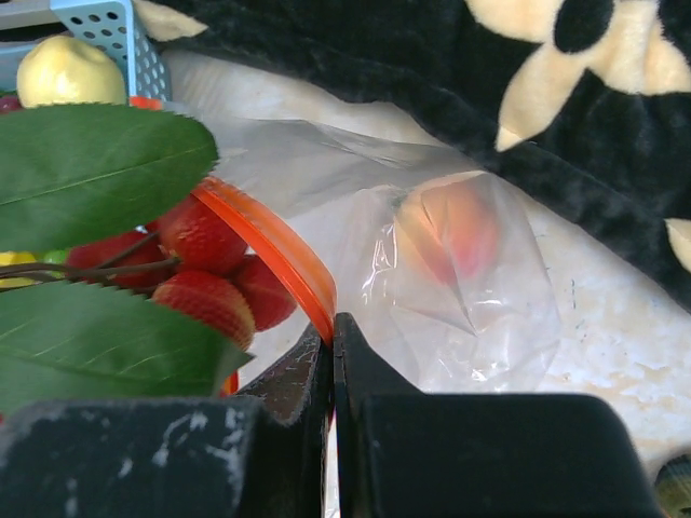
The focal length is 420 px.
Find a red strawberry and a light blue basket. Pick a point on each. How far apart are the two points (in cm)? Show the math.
Red strawberry: pixel (202, 296), depth ≈ 13.6 cm
Light blue basket: pixel (106, 24), depth ≈ 33.9 cm
Gap across the image ≈ 25.2 cm
Depth gap = 33.9 - 13.6 = 20.3 cm
Straight-line distance = √(gap across the image² + depth gap²) = √(25.2² + 20.3²) = 32.4 cm
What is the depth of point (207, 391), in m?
0.121
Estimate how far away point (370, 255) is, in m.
0.359
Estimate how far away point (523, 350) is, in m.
0.333
